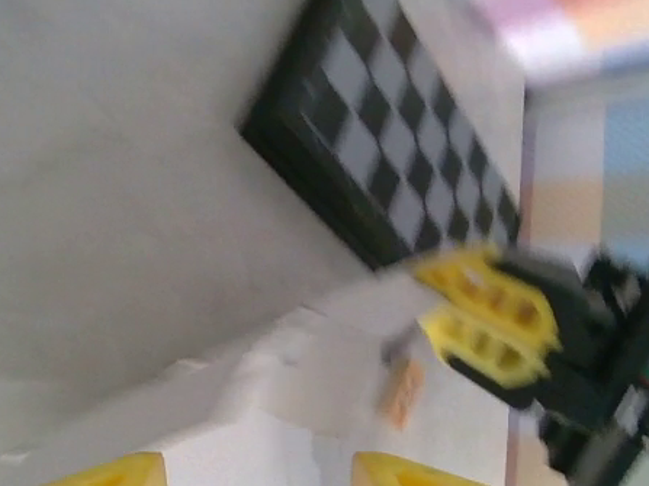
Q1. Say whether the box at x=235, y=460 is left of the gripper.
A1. yep

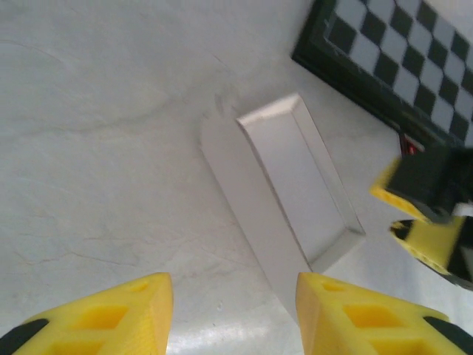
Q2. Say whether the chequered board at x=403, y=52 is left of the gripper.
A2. nope

